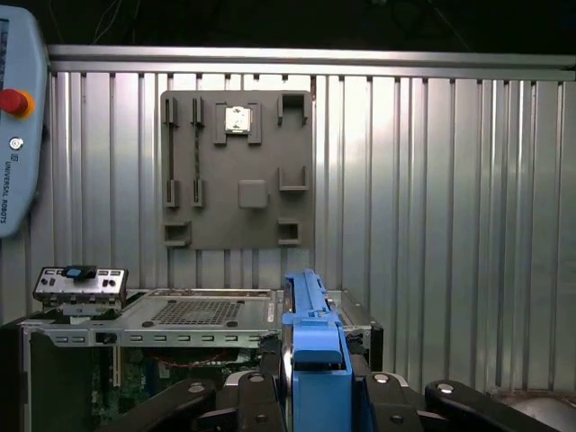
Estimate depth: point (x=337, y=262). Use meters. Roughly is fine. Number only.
0.50

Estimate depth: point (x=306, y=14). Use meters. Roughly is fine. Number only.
1.29

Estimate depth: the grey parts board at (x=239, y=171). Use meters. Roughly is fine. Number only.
0.49

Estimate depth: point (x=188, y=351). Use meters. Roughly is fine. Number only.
0.34

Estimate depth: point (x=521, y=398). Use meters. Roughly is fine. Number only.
0.51

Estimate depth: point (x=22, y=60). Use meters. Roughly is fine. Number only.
0.45

